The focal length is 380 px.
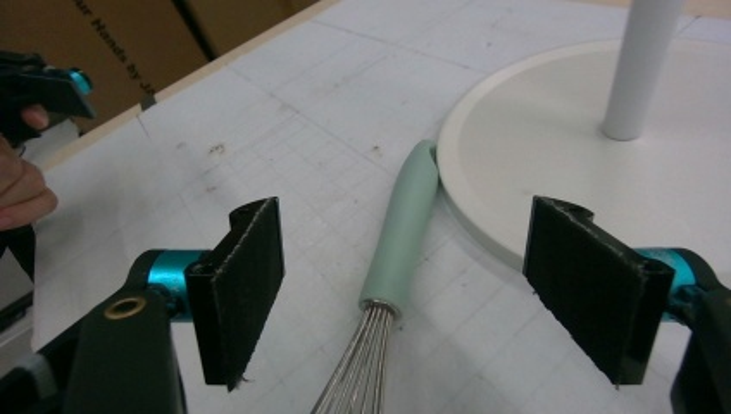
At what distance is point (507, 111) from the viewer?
0.25 metres

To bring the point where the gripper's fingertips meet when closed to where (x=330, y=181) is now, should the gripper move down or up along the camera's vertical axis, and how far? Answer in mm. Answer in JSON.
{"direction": "up", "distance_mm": 24}

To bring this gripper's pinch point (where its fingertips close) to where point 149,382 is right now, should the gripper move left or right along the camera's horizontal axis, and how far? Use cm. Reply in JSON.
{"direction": "left", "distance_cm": 3.6}

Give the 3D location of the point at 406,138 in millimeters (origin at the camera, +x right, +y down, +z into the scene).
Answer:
(30, -50, 277)

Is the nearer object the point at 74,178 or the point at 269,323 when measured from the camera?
the point at 269,323

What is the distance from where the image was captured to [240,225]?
8.6 centimetres

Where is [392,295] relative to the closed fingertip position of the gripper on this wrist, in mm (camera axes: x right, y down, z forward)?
(3, 33, 51)

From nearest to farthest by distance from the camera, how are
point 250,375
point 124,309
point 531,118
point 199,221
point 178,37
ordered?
point 124,309 → point 250,375 → point 531,118 → point 199,221 → point 178,37

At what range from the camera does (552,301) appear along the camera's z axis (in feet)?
0.31

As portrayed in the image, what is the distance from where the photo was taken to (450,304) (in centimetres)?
18.1

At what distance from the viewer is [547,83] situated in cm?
25.7

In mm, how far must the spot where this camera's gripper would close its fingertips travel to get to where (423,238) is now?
88

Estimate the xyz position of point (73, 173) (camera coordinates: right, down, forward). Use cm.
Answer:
(-30.8, -3.5, 39.1)

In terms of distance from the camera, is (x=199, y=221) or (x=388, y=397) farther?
(x=199, y=221)

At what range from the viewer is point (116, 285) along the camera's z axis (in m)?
0.26

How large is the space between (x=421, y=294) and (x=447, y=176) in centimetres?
7.3

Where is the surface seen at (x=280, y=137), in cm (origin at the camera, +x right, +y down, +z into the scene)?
(-7.4, -6.0, 32.5)

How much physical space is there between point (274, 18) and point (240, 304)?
196.1cm

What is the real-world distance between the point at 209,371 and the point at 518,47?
0.34 metres

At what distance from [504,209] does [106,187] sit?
13.97 inches

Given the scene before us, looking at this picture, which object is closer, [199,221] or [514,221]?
[514,221]

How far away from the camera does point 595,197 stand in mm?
186

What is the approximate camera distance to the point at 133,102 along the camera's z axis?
5.576ft

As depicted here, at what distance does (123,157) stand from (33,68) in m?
0.17

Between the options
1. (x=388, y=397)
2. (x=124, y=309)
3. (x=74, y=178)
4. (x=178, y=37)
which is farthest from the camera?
(x=178, y=37)

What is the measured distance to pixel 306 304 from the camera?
204 millimetres

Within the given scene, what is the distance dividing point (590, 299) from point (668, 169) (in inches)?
5.96
